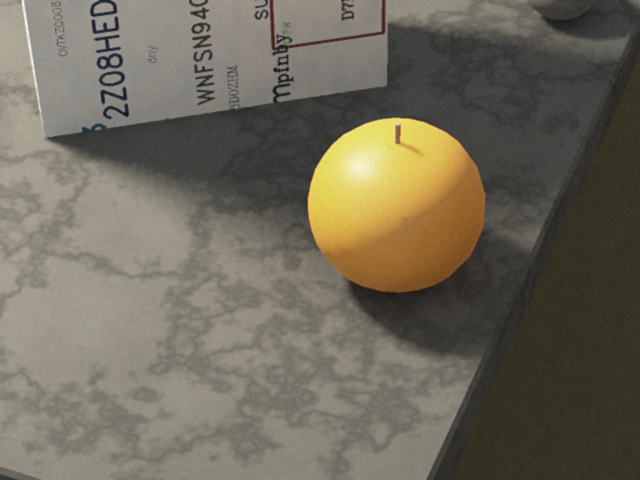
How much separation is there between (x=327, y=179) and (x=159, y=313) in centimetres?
9.3

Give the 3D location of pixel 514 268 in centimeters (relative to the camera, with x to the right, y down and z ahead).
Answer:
(8.4, 1.2, 78.7)

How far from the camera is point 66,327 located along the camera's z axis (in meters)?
0.765

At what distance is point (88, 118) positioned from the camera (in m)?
0.855

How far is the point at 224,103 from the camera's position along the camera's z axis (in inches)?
34.13

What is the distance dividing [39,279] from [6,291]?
15 mm

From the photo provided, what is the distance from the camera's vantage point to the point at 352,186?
73.6 cm

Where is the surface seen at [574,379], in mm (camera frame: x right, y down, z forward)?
(240, 131, 1714)

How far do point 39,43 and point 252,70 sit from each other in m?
0.102

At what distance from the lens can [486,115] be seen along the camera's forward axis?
864 mm

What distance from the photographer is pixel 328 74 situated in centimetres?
86.9

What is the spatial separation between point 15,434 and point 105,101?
19.3 centimetres

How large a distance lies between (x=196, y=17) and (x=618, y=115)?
123.5 centimetres

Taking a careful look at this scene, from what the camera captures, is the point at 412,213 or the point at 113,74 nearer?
the point at 412,213

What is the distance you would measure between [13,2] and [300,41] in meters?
0.175

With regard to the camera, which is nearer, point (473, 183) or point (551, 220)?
point (473, 183)

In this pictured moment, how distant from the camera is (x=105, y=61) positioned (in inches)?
32.89

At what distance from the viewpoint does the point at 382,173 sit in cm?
73.4

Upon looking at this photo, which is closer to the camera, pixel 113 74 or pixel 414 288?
pixel 414 288

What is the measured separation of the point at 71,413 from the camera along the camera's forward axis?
28.71 inches

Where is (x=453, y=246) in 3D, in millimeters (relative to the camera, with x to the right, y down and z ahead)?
(54, 3, 743)
